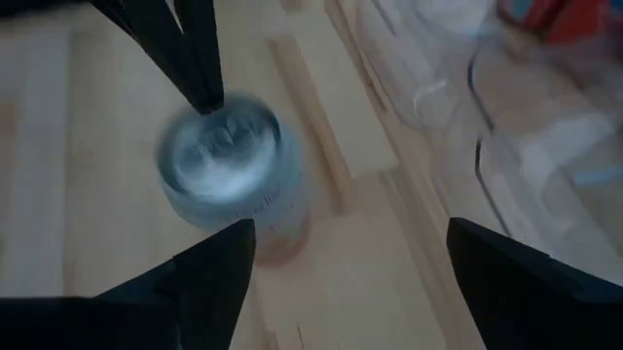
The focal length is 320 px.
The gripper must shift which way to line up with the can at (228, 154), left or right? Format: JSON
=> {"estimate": "left"}
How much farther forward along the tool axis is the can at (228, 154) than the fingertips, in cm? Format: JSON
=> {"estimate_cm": 2.4}
